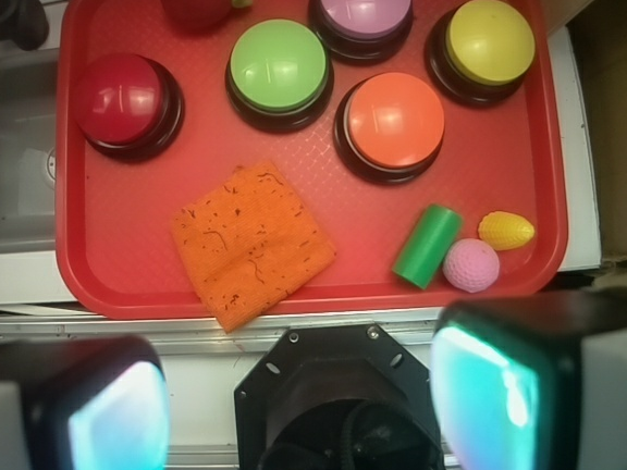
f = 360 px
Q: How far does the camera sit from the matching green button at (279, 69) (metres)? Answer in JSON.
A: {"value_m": 0.259}
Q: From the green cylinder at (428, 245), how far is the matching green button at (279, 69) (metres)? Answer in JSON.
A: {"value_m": 0.171}
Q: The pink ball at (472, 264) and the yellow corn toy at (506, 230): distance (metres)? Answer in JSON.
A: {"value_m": 0.039}
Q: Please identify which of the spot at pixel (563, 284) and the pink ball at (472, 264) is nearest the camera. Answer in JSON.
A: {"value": "pink ball at (472, 264)"}
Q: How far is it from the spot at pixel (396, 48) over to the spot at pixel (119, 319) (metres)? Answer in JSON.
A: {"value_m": 0.316}
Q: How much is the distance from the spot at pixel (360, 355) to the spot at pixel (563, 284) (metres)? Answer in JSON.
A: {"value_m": 0.194}
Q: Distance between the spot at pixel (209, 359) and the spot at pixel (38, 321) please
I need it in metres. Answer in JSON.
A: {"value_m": 0.149}
